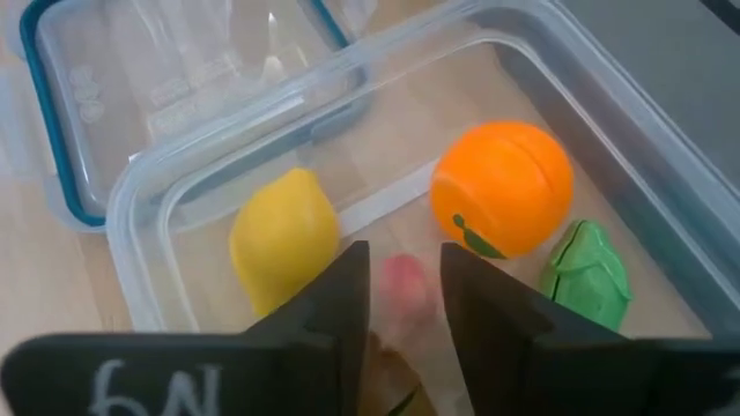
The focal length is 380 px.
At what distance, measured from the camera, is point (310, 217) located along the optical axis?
0.467ft

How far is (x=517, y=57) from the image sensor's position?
0.495ft

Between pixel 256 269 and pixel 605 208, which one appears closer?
pixel 256 269

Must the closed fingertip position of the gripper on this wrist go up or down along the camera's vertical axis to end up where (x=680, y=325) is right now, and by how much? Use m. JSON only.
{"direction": "down", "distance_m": 0.032}

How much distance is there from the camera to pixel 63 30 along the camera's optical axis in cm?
22.6

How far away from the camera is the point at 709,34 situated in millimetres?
210

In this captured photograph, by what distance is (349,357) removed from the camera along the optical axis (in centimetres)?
7.3

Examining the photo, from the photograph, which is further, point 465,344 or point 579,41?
point 579,41

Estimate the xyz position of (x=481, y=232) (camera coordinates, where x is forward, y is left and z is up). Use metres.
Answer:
(0.143, -0.043, -0.010)

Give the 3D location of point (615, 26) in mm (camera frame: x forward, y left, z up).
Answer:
(216, -144, 105)

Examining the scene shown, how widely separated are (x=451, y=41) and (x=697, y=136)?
148mm

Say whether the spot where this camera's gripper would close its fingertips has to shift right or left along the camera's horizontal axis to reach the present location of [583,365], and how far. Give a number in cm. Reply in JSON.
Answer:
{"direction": "right", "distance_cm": 1.6}

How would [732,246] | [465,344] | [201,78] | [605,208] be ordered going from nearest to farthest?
[465,344]
[732,246]
[605,208]
[201,78]

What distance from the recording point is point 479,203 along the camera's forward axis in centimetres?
13.8

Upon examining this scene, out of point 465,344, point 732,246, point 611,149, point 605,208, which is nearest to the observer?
point 465,344

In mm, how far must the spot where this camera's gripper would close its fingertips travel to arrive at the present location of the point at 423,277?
59

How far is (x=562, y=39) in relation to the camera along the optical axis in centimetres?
13.4

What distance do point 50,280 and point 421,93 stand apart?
212 millimetres

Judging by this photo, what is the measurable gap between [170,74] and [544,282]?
0.221 m

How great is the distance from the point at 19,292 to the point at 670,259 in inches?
11.50

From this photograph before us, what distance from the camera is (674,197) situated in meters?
0.122

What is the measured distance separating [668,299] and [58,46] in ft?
1.141

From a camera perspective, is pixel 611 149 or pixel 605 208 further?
pixel 605 208

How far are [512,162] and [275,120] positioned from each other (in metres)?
0.122

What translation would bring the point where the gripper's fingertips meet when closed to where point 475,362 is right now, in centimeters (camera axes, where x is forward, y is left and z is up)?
(-2.8, -1.3, -1.5)

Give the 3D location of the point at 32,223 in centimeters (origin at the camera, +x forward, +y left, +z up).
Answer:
(19.4, 17.5, -0.9)

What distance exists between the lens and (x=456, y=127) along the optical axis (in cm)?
19.7
